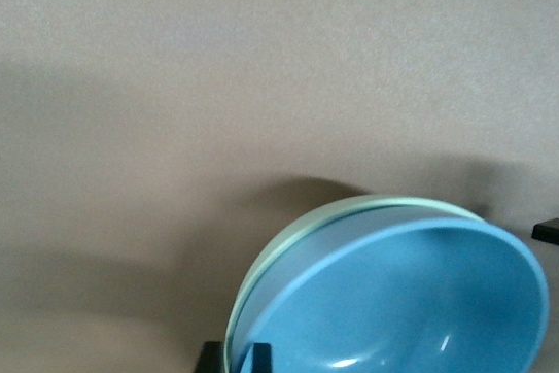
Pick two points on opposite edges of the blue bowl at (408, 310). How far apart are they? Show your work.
Real size ≈ 12.4 cm
Edges: (235, 327), (545, 328)
Size in pixels = √((545 - 235)² + (328 - 327)²) = 310 px
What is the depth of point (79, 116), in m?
0.177
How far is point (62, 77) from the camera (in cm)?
17.1
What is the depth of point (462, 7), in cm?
17.8
